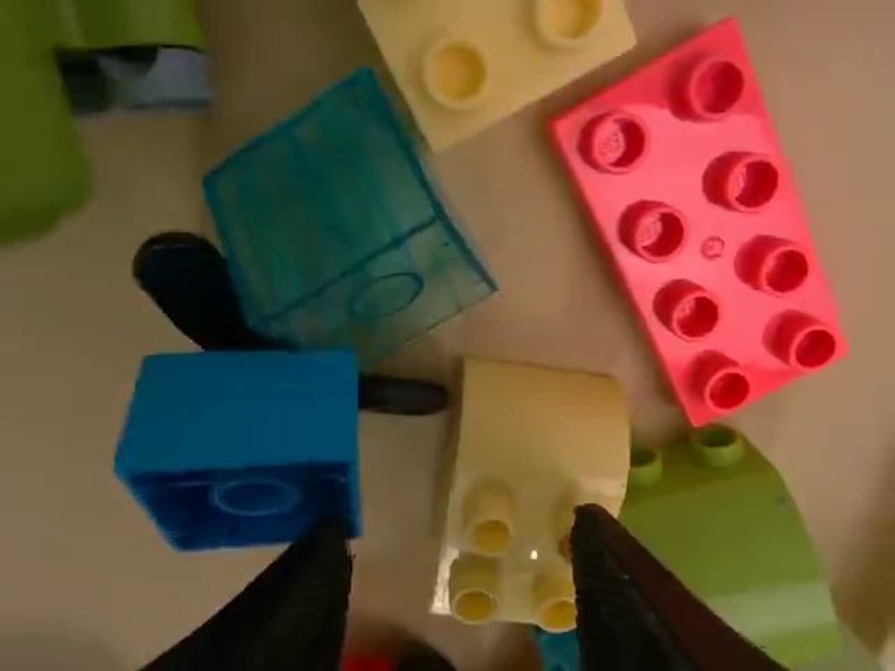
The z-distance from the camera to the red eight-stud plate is 9.1cm.
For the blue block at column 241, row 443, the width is 3.5cm.
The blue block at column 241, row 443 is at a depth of 7.9cm.
